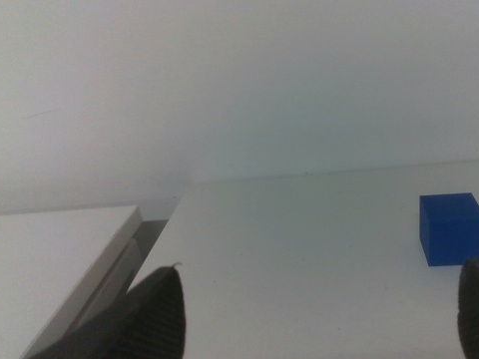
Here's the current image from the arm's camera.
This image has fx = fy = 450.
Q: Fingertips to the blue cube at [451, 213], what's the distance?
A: 31.1 cm
